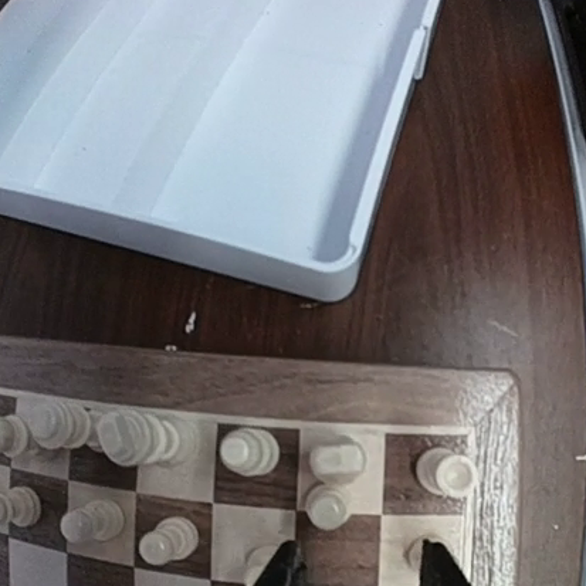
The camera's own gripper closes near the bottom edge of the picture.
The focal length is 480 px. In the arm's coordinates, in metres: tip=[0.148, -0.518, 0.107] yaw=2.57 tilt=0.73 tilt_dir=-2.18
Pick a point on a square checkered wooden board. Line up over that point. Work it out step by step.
Square checkered wooden board: pixel (319, 382)
Where the gripper would land: (357, 522)
Offset right in the image ~ -0.014 m
Offset up in the image ~ 0.051 m
Image right, in the arm's axes = (cos(yaw), sin(yaw)) = (cos(2.57), sin(2.57)) = (-0.841, 0.541)
Image up, in the arm's axes = (-sin(yaw), cos(yaw)) = (-0.541, -0.841)
Move = offset right * image right + offset up * image up = -0.014 * (-0.841, 0.541) + 0.051 * (-0.541, -0.841) = (-0.016, -0.050) m
Target = tip + move = (0.148, -0.518) + (-0.016, -0.050) = (0.132, -0.568) m
Distance to move = sqrt((-0.016)**2 + (-0.050)**2) = 0.052 m
Lined up to begin with (within 0.02 m)? 0.052 >= 0.02, so no
